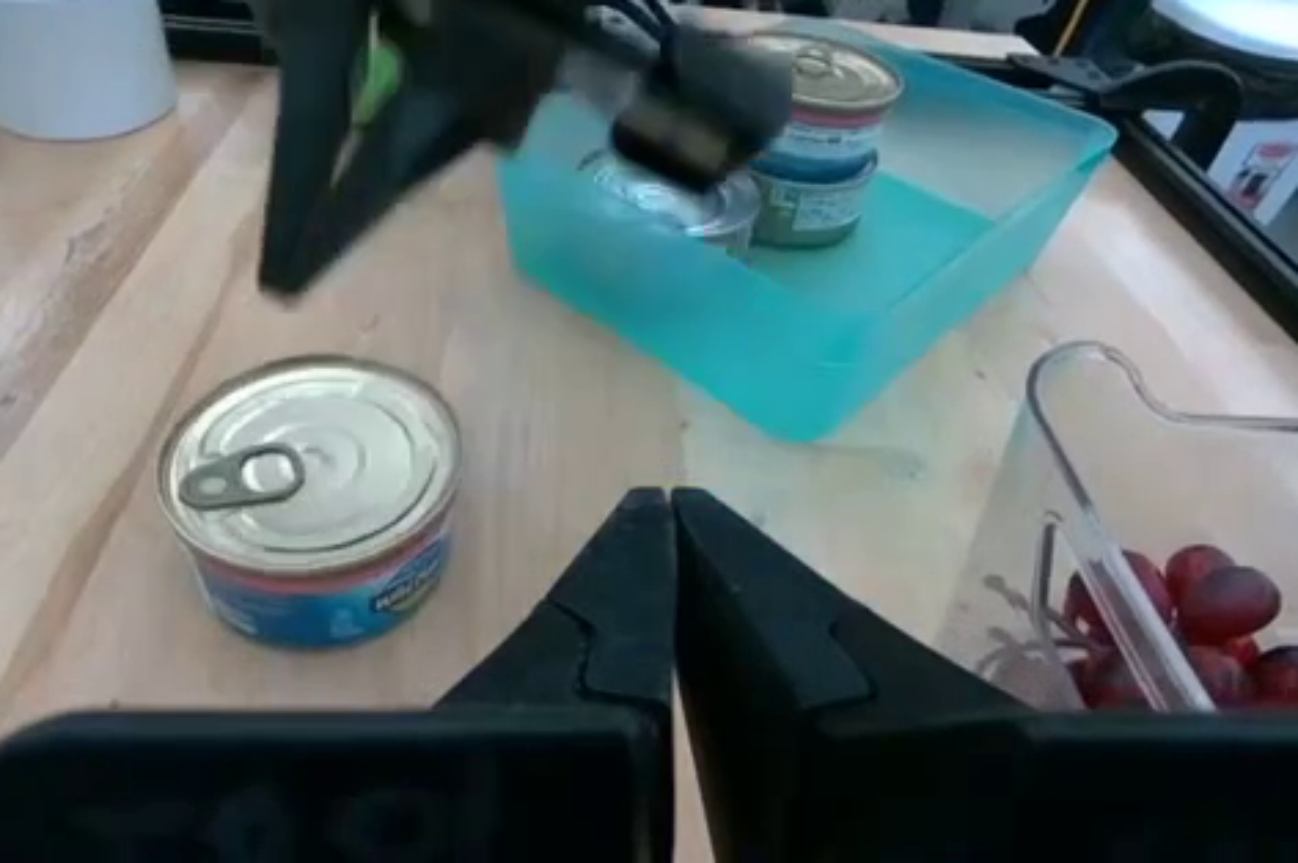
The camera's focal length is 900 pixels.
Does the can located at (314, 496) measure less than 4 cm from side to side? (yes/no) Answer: No.
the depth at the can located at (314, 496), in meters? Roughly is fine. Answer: Its depth is about 0.23 m.
